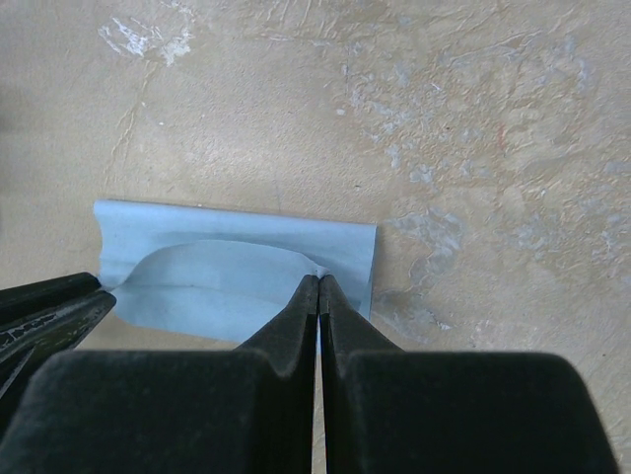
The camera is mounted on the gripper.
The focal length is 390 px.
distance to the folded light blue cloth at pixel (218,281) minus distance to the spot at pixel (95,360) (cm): 15.0
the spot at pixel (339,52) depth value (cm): 15.4
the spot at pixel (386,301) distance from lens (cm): 17.2
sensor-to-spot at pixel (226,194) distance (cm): 17.8
